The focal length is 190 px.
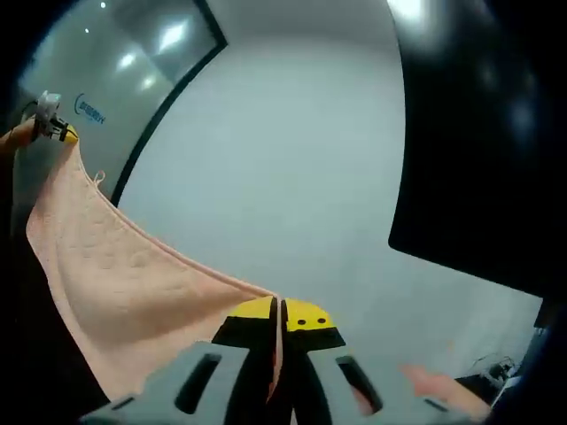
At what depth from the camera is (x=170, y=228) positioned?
0.710 m

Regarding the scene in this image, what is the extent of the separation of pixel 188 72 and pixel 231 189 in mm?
1021

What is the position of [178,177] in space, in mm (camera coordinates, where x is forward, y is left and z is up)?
(752, 479, 161)

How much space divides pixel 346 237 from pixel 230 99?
0.833 m

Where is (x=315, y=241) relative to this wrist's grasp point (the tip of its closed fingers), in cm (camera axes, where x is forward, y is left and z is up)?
(46.4, -9.5, -3.7)

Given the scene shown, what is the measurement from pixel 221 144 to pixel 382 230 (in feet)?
2.347

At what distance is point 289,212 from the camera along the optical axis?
0.626 metres

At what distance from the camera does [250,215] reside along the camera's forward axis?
25.70 inches

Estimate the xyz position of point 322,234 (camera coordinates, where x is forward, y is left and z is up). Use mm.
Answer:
(591, -126, -70)

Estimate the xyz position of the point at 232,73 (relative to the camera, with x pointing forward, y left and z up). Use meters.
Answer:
(0.849, 0.298, 0.826)

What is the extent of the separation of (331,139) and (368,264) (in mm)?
461

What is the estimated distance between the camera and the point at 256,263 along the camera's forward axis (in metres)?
0.617

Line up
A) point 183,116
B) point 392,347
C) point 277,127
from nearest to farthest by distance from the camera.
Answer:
point 392,347 → point 277,127 → point 183,116

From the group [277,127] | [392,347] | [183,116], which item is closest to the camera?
[392,347]

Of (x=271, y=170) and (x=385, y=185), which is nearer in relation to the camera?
(x=385, y=185)

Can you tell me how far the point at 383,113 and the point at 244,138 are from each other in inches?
23.28

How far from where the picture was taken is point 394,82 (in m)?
0.647

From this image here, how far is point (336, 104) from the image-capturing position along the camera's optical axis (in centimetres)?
67.3

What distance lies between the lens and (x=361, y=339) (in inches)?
19.47

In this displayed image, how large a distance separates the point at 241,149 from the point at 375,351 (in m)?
0.941

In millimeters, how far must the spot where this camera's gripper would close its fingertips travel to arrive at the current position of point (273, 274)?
498

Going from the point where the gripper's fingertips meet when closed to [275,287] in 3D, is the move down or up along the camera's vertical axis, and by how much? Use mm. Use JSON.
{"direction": "down", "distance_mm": 195}

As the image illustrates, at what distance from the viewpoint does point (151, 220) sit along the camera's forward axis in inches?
29.09

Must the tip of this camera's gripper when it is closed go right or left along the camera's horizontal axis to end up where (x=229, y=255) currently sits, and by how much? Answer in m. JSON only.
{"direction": "left", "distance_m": 0.206}

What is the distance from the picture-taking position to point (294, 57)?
795mm

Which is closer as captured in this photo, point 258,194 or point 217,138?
point 258,194
